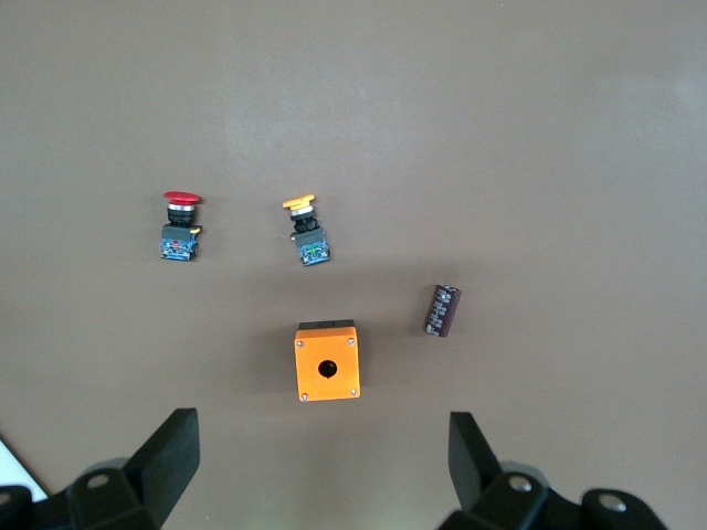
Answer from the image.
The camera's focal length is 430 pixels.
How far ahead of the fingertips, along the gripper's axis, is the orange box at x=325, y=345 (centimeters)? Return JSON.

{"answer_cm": 32.5}

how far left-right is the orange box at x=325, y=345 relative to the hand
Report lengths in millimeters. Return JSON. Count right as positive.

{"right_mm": -22}

